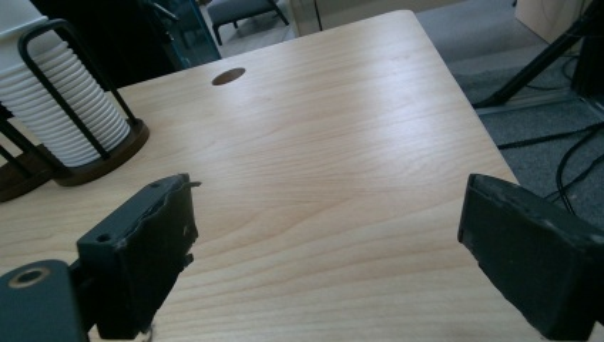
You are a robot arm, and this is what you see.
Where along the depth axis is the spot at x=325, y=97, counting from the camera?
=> About 294 mm.
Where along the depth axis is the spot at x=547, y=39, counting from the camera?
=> About 1514 mm.
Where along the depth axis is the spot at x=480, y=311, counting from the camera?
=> About 123 mm.
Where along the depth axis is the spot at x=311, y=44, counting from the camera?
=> About 425 mm.
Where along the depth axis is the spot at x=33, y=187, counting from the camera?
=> About 330 mm.
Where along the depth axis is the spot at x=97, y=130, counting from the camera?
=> About 305 mm.
